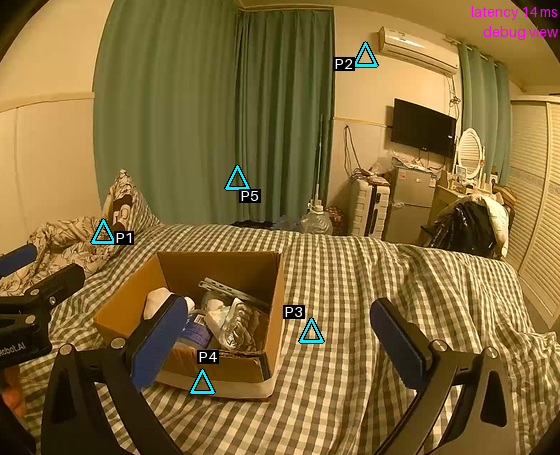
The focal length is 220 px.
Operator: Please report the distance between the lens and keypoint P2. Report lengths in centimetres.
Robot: Maybe 151.7 cm.
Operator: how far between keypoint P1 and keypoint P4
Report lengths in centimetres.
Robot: My estimate is 51.6 cm.
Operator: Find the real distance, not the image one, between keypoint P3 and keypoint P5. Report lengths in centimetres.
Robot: Just about 200.0 cm.
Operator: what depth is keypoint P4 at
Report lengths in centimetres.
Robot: Roughly 17.1 cm.
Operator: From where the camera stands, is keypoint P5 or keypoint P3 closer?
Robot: Keypoint P3 is nearer.
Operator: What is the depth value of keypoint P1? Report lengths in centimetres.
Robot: That's 45.6 cm.
